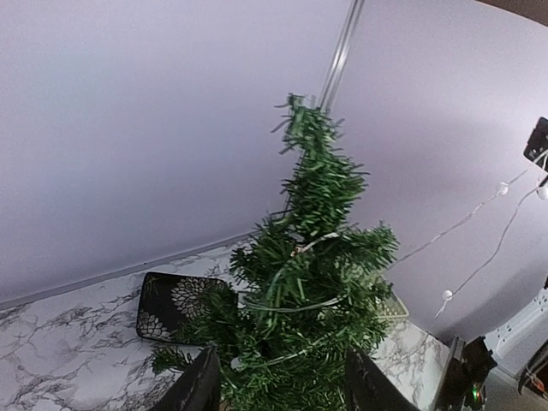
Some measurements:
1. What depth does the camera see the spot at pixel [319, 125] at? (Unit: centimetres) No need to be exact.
17 centimetres.
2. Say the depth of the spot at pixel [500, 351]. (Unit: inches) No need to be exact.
18 inches.
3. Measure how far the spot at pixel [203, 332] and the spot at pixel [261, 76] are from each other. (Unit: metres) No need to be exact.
0.63 metres.
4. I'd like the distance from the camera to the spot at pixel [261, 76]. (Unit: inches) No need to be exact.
27 inches.
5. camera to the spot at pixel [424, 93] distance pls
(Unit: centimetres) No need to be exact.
70 centimetres.
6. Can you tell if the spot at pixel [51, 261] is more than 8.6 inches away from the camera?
Yep.
